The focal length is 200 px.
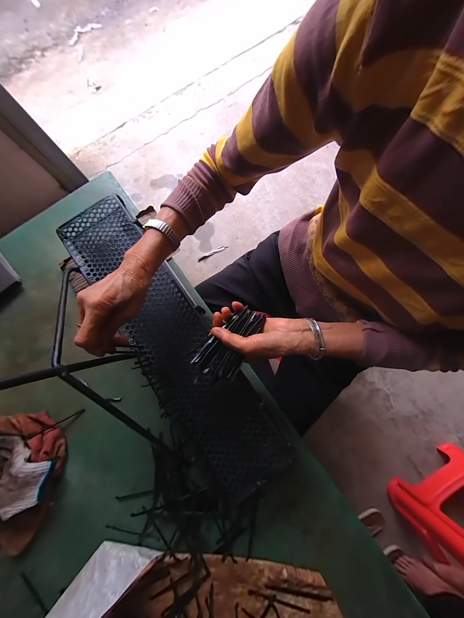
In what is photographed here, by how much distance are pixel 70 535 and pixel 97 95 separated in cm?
244.1

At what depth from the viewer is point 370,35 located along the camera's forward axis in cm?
13.2

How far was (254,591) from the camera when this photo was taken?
36.8 centimetres

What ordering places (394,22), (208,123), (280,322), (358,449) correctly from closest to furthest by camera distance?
1. (394,22)
2. (280,322)
3. (358,449)
4. (208,123)

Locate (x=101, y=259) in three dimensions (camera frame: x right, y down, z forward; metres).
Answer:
(-0.266, -0.100, 0.411)

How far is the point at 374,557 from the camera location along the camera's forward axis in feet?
1.254

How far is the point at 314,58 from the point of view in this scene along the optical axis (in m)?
0.162

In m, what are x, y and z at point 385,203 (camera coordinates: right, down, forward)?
(0.143, -0.098, 0.187)

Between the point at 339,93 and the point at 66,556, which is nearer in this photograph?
the point at 339,93

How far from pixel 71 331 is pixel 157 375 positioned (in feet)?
0.870

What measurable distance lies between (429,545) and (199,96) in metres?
2.699

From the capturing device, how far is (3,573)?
38.4cm

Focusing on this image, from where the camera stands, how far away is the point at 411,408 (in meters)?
0.967

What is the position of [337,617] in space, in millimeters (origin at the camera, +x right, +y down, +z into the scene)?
(192, 563, 368)

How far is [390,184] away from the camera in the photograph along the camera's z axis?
176 millimetres

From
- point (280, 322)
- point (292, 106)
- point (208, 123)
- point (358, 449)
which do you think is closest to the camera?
point (292, 106)

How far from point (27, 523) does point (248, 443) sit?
1.582ft

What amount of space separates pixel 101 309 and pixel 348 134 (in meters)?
0.324

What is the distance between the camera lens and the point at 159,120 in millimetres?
1401

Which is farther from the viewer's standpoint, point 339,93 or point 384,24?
point 339,93

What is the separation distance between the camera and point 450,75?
0.397 ft

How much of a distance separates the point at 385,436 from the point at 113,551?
112.7 centimetres

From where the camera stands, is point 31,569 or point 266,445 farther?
point 31,569
